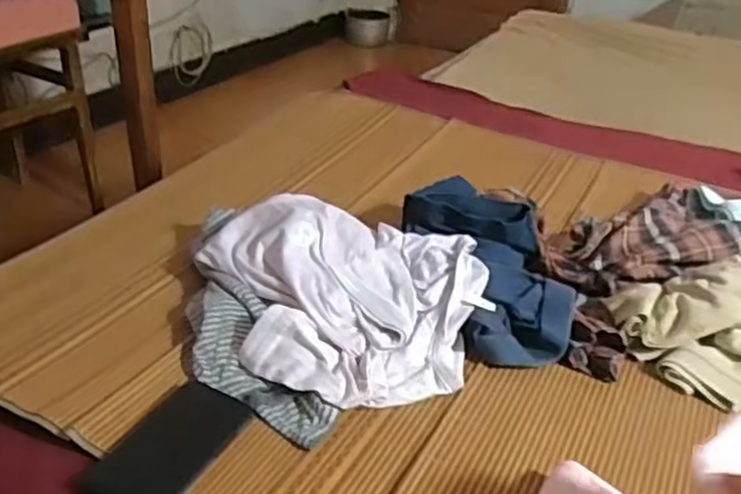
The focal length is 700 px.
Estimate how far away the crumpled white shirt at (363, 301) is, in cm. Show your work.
Endpoints: (211, 237), (494, 309)
Real span ~ 33.5 cm
Span in pixels = sqrt((494 - 211)**2 + (309 - 237)**2) = 292 px
Distance from the camera = focal length * real span / span in pixels = 700 * 33.5 / 292 = 80.3 cm
